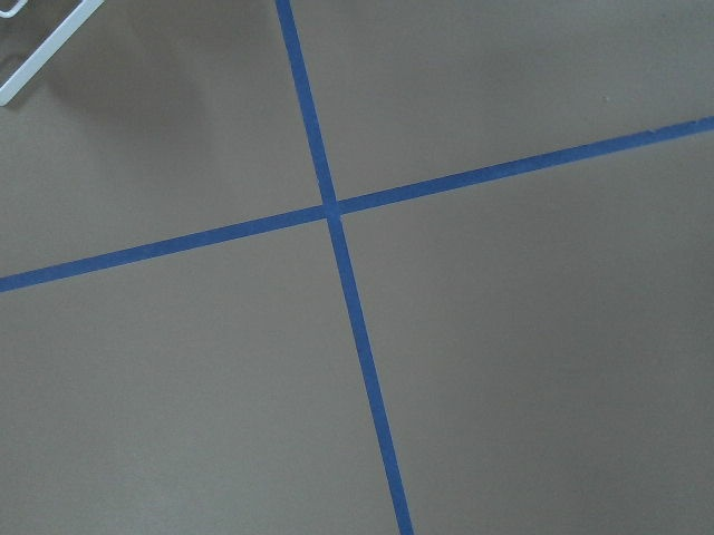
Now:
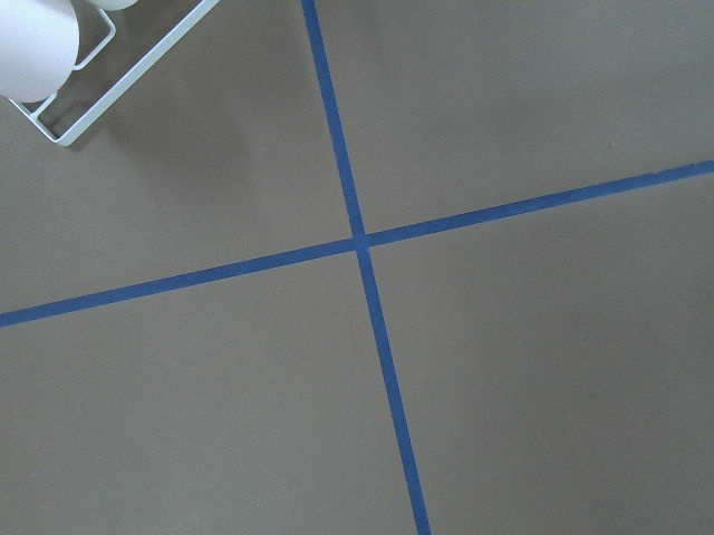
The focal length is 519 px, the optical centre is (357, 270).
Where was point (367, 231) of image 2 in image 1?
[339, 197]
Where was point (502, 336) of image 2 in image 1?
[485, 309]
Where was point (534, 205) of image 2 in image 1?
[521, 167]
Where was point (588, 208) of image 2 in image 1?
[579, 170]
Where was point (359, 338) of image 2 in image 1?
[332, 313]
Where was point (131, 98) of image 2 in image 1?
[72, 50]
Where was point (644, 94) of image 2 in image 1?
[643, 42]
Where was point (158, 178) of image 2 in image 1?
[107, 140]
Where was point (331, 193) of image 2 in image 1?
[299, 155]
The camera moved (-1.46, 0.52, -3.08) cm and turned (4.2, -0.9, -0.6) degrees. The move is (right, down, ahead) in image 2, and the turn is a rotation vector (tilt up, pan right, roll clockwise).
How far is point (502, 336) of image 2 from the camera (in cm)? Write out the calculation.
In image 1: (485, 309)
Lens distortion: small
With the camera's turn undone = (485, 309) rotated by (-4.2, 0.9, 0.6) degrees = (494, 349)
Shift in y = 349 - 336 = 13 px
Pixels from centre = 349 - 270 = 79 px
Depth = (focal length × move down - pixels from centre × move ahead) / shift = (519 × 0.52 - 79 × (-3.08)) / 13 = (269.88 - (-243.32)) / 13 = 513.2 / 13 = 39.5 cm
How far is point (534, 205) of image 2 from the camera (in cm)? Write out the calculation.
In image 1: (521, 167)
Lens distortion: small
With the camera's turn undone = (521, 167) rotated by (-4.2, 0.9, 0.6) degrees = (529, 207)
Shift in x = 529 - 534 = -5 px, too small to triangulate
Estimated depth ≈ 39.8 cm
